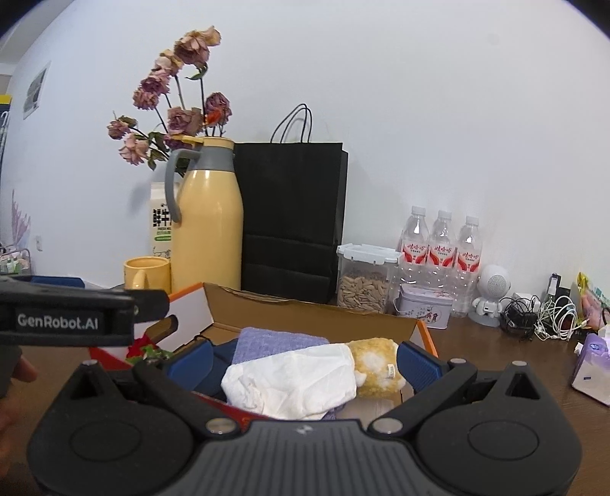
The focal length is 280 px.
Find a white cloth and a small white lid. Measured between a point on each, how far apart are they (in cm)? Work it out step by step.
White cloth: pixel (299, 384), depth ≈ 21.0 cm
Small white lid: pixel (378, 255), depth ≈ 49.4 cm
Gap in the image plane ≈ 18.0 cm
Depth gap = 49.4 - 21.0 = 28.4 cm
Distance = √(gap in the image plane² + depth gap²) = √(18.0² + 28.4²) = 33.6 cm
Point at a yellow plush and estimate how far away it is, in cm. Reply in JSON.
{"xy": [378, 376], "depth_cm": 21.0}
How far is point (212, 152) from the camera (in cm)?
44.8
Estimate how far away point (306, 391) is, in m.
0.204
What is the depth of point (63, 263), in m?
0.989
